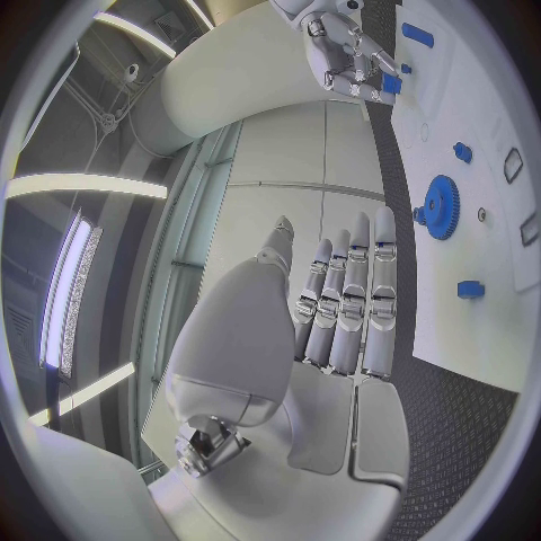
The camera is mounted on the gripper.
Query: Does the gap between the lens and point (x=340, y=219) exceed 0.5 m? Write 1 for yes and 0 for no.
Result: 1
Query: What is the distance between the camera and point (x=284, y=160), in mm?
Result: around 1097 mm
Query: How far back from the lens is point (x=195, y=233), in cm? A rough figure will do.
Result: around 158 cm
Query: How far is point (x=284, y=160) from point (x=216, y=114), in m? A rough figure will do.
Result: around 0.85 m
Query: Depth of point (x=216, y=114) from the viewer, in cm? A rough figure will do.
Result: around 114 cm
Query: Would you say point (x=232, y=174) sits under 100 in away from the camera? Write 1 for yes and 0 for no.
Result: 1
